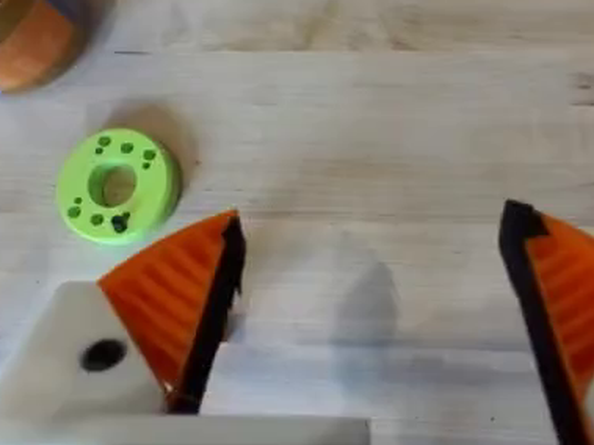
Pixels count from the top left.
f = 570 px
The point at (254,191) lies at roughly 446 millimeters from the camera.
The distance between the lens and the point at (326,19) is 463 millimeters.
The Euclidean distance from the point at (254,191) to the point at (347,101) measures 101 millimeters.
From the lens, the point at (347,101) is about 447 millimeters away.
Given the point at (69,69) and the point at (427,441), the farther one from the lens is the point at (69,69).
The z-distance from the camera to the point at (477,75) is 432 millimeters.
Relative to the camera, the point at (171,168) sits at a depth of 446 millimeters.
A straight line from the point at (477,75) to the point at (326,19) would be 131 millimeters long.
